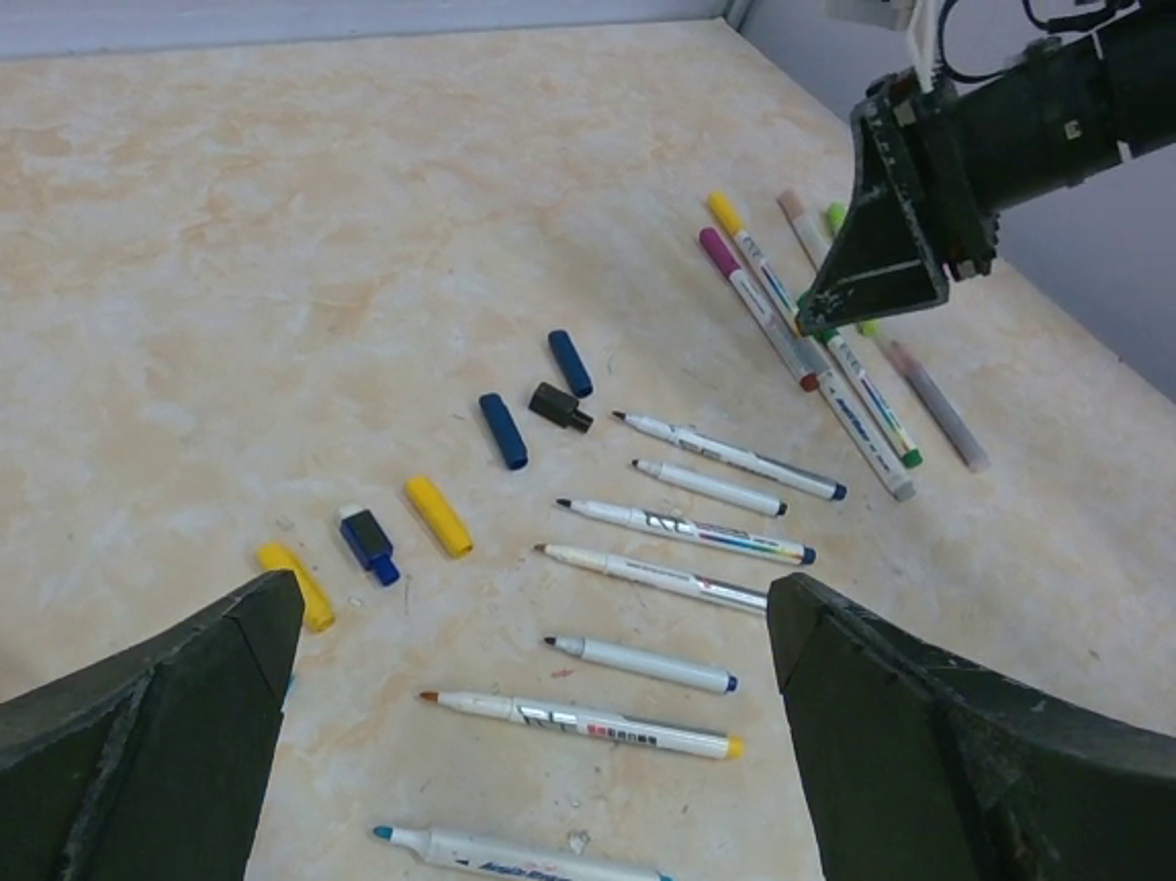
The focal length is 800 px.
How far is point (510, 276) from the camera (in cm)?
47.8
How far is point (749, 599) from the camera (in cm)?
37.8
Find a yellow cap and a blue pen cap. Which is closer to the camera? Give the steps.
Yellow cap: at (436, 512), depth ≈ 35.9 cm
Blue pen cap: at (495, 413), depth ≈ 40.1 cm
Depths: 35.9 < 40.1
Answer: yellow cap
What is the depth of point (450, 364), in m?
0.425
